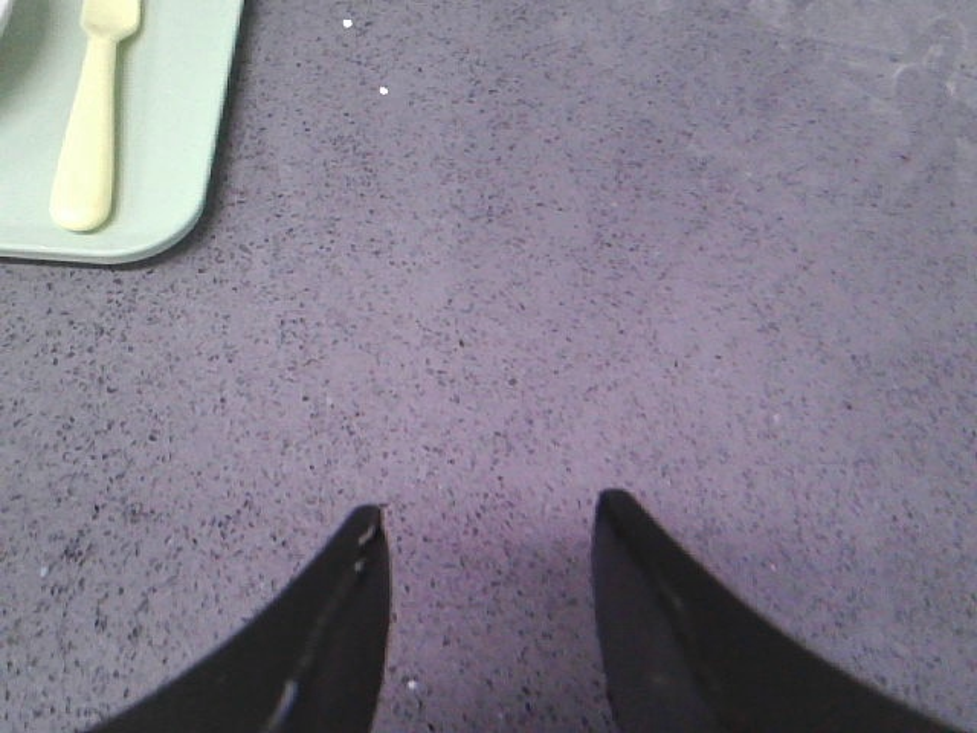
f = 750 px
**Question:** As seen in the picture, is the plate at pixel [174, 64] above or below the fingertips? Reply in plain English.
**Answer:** The plate at pixel [174, 64] appears above the fingertips in the picture.

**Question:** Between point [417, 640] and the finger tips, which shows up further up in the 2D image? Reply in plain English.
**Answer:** The finger tips are further up in the 2D image.

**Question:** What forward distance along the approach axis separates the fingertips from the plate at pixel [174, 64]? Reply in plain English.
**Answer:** In the gripper's forward direction, the gap from the tips to the plate at pixel [174, 64] measures 0.279 m.

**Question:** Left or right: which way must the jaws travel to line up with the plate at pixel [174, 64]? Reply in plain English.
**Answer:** The lateral correction needed for the plate at pixel [174, 64] is to the left.

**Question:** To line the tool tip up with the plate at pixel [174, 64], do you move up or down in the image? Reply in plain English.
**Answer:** As shown by the wrist cam, the gripper reaches the plate at pixel [174, 64] in aim by moving up.

